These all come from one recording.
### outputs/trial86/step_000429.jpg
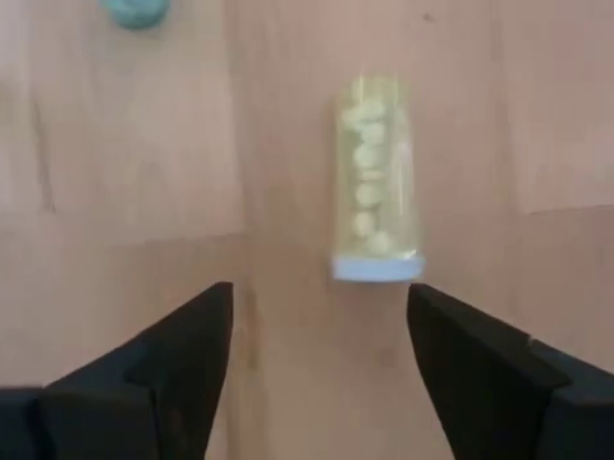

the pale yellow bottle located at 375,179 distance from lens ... 14.4 cm.
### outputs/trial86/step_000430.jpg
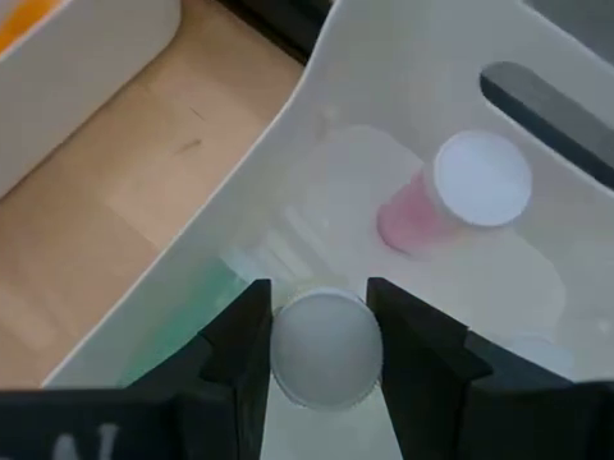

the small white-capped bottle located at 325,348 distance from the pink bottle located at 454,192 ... 5.0 cm.
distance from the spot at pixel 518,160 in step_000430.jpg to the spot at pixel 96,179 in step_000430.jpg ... 15.5 cm.
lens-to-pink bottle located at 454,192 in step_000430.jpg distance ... 10.5 cm.
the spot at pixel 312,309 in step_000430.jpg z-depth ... 9.2 cm.
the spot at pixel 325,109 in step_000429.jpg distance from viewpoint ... 14.3 cm.
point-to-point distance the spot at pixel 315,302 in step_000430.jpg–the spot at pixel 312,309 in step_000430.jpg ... 0.2 cm.
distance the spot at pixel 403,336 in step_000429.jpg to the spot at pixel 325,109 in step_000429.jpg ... 8.4 cm.
